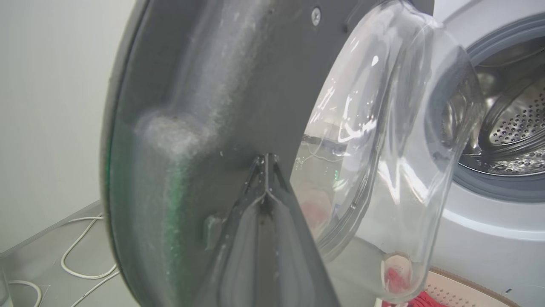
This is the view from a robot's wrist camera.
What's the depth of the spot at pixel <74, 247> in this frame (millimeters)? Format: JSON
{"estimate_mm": 692}

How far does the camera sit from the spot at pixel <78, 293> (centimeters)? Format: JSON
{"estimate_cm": 55.6}

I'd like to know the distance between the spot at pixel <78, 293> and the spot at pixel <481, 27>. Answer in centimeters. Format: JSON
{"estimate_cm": 111.5}

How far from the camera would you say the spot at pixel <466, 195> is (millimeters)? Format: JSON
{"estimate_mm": 438}

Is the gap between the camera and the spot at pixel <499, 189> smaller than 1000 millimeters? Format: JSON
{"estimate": true}

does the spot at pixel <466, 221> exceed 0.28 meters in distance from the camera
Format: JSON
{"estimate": true}

